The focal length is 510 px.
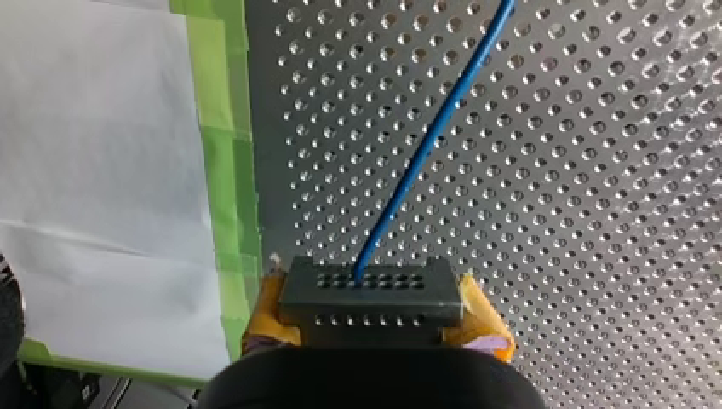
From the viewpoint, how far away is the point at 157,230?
47.0 centimetres

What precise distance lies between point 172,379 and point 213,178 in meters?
0.33

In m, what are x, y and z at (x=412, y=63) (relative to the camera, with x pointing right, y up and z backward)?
(0.032, 0.100, -0.332)

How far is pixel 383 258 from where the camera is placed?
0.44m

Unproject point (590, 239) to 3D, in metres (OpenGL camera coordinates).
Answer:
(0.174, -0.016, -0.394)

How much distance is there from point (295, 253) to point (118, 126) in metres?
0.17

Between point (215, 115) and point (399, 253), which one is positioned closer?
point (215, 115)

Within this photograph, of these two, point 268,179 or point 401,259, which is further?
point 401,259

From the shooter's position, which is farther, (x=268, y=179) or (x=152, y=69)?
(x=268, y=179)

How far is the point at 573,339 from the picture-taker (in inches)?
18.34

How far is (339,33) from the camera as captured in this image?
0.33 metres

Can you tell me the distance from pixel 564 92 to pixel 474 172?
8.1 cm

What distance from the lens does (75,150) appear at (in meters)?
0.43

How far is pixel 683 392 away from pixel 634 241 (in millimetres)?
201

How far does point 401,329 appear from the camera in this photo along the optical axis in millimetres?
120

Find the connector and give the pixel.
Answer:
(366, 290)

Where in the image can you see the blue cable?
(429,140)

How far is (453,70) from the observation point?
0.33 m

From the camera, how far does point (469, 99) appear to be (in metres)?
0.34
